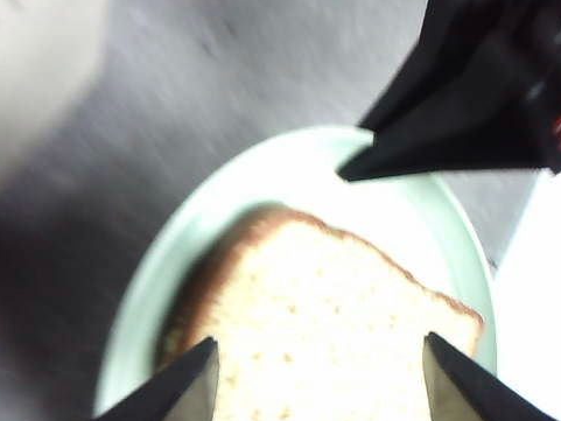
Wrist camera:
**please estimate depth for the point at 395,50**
From the viewpoint of this photo, the point at 395,50 is 41.2 centimeters away.

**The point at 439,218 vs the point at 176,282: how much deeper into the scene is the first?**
In this image, the point at 439,218 is behind the point at 176,282 by roughly 6.5 centimeters.

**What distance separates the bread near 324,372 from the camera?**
The bread near 324,372 appears at a camera distance of 18.3 centimeters.

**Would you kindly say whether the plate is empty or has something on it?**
It has something on it

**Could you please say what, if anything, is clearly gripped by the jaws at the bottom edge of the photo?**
Nothing is clearly gripped

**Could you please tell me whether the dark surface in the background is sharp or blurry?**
Blurry

